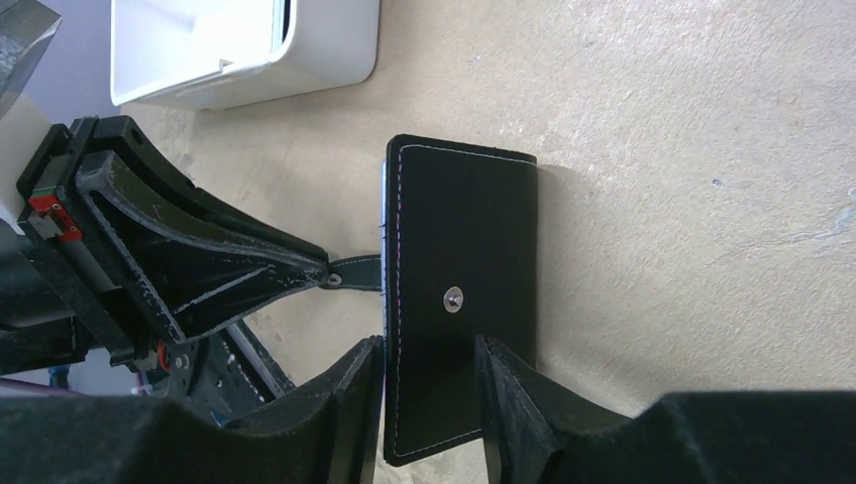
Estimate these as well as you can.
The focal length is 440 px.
### Looking at the black strap at [354, 271], would the black card holder at [461, 187] have to come closer to the camera or go farther from it to end up there?
farther

### In the displayed image, does the black card holder at [461, 187] lie down or up relative to the black strap at [354, 271]?
up

### From the gripper, is the black strap at [354, 271] toward the left or right edge of the image?
left

### Name the horizontal side of the gripper, as seen in the picture, where the black card holder at [461, 187] is.
right

